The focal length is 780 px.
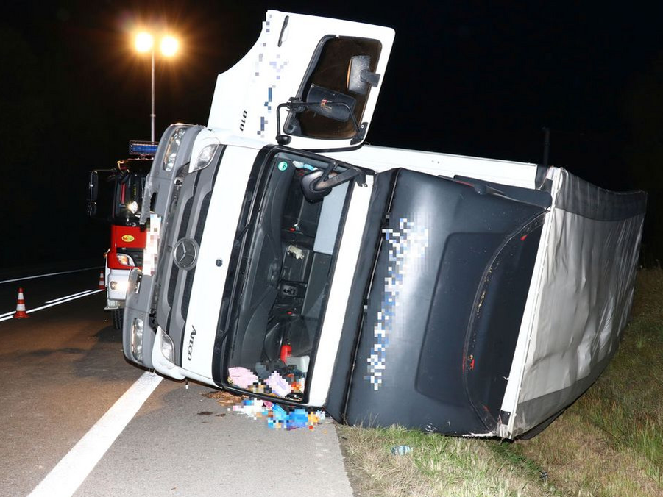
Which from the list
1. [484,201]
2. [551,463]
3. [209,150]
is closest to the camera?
[484,201]

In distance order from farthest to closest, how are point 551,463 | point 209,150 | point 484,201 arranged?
1. point 551,463
2. point 209,150
3. point 484,201

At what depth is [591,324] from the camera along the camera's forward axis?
6264mm

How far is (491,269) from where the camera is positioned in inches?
195

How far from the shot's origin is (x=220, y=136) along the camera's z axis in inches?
235

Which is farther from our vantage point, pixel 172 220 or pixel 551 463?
pixel 551 463

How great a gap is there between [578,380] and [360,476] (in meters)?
2.32

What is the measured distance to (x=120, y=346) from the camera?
10013 mm

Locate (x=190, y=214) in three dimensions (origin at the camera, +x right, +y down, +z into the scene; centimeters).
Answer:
(-102, -25, 563)

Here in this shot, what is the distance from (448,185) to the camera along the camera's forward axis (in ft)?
16.3

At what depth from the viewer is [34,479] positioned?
4.76 meters

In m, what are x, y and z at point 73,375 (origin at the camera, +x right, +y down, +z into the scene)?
(-2.65, 1.31, 8.07)

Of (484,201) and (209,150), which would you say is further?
(209,150)

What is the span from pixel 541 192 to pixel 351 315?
4.87ft

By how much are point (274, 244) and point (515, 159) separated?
10.1 ft

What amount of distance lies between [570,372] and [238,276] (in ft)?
8.74

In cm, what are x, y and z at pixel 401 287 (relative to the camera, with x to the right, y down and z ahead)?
(45, 25, 498)

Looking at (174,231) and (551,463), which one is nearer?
(174,231)

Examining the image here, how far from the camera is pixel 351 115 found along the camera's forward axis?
5791 millimetres

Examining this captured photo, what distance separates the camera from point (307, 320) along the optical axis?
6244 mm

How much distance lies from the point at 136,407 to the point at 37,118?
28.3m

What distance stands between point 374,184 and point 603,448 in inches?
163

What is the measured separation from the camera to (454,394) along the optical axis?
4.94 meters
